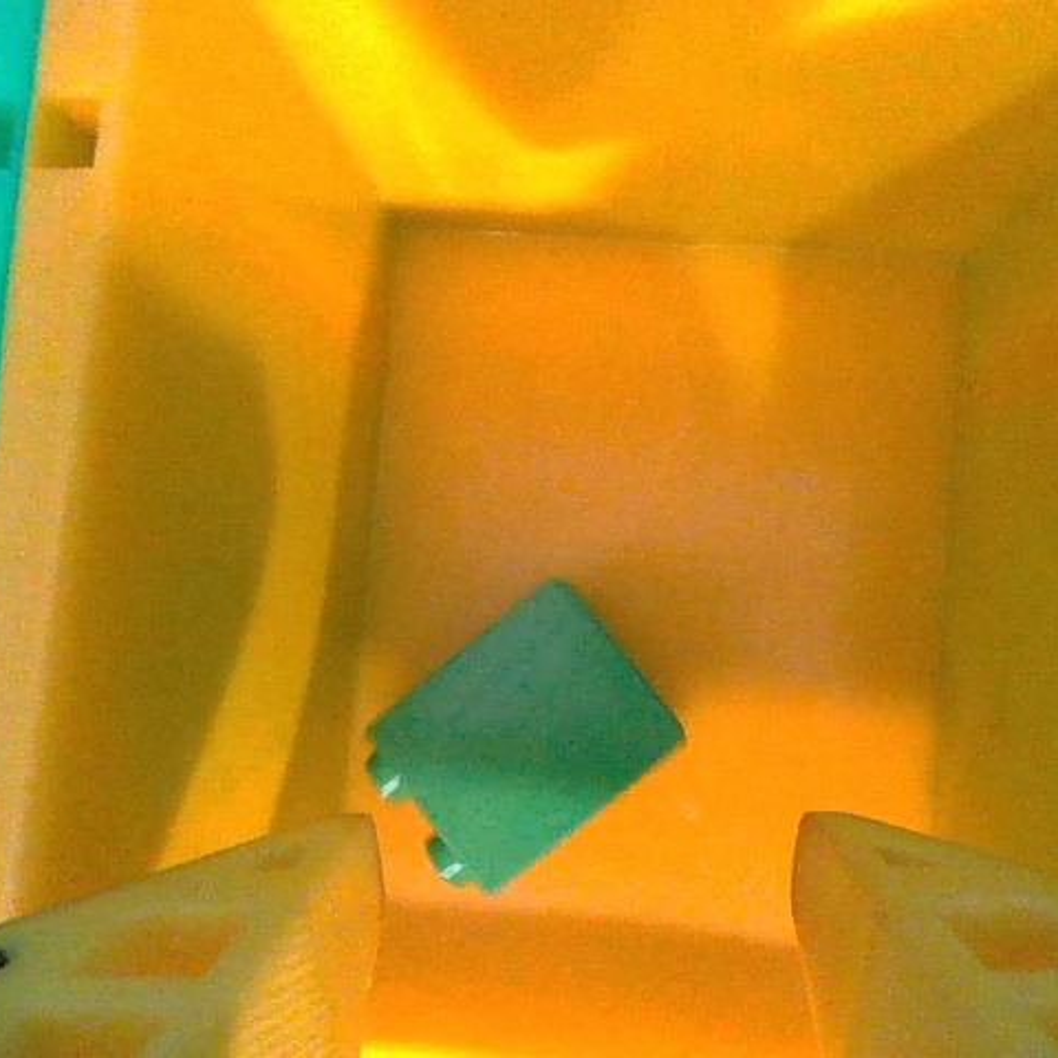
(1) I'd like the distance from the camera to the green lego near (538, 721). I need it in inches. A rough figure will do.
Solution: 5
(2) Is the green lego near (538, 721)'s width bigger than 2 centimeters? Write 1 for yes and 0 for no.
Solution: 1
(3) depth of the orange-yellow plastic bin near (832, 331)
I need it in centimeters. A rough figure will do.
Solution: 15
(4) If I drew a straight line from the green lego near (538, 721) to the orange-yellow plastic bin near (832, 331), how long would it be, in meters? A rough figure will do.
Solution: 0.08
